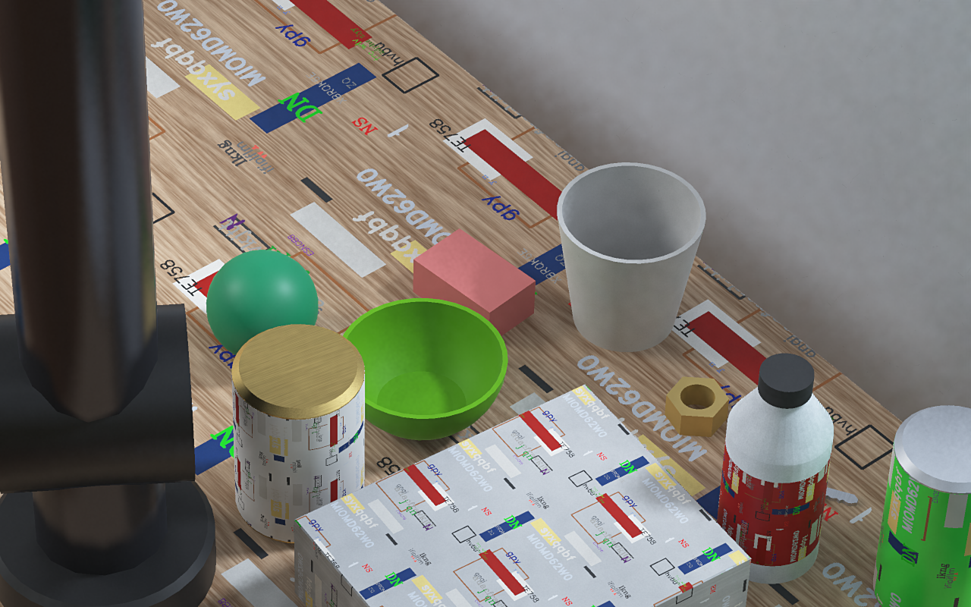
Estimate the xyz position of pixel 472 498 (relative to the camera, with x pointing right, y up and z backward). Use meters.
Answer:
(-0.007, -0.108, -2.030)

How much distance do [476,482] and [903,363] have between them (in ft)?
1.393

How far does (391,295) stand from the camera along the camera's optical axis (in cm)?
223.4

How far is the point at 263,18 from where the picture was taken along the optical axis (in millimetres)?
2421

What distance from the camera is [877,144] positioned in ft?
7.463

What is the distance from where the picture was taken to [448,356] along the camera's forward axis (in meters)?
2.180

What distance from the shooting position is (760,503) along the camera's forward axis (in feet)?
6.658

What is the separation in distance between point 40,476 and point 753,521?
15.71 inches

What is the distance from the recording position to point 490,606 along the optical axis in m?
1.973

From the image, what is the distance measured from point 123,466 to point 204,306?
11.50 inches

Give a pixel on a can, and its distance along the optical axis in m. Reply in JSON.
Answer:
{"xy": [296, 425], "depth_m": 2.013}

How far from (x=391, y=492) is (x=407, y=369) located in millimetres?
163

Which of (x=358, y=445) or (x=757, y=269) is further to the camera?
(x=757, y=269)

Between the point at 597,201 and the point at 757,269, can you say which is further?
the point at 757,269

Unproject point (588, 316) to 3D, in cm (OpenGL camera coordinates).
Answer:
(6.2, -0.8, -219.1)

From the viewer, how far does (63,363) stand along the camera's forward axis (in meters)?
1.890

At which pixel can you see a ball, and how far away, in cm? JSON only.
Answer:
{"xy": [259, 297], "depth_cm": 214.4}

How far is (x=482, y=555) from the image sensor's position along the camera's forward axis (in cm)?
200.0

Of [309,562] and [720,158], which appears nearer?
[309,562]
